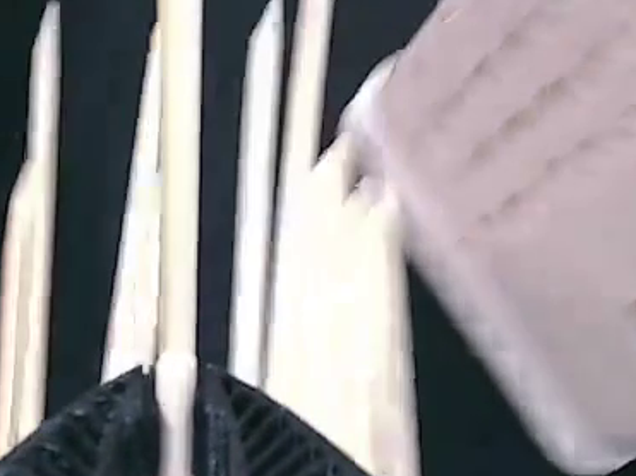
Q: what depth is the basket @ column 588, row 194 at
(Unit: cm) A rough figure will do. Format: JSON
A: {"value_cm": 21}
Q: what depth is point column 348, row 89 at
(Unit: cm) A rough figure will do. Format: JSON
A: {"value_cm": 27}
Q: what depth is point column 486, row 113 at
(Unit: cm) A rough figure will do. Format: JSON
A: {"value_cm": 22}
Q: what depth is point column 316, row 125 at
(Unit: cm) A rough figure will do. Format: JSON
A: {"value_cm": 26}
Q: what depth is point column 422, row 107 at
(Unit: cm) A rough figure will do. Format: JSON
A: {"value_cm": 24}
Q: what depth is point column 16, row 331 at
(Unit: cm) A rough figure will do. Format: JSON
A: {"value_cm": 22}
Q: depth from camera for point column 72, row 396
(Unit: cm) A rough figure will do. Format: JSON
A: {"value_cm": 21}
